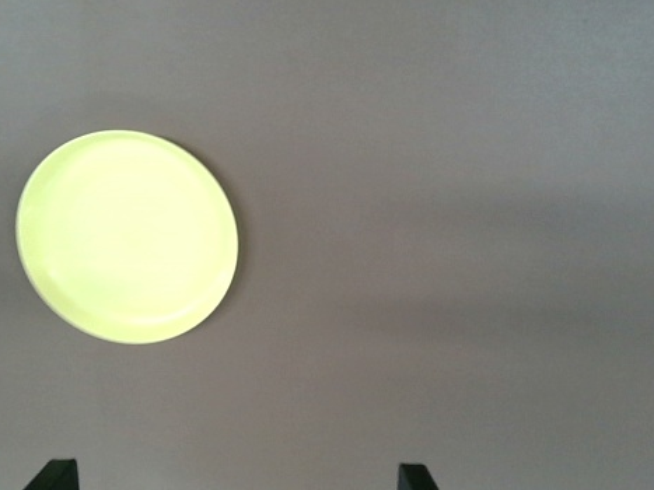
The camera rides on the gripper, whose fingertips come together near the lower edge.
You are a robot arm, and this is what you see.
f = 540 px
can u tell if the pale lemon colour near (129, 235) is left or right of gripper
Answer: left
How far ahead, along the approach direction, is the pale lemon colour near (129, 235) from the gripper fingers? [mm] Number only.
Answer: 315
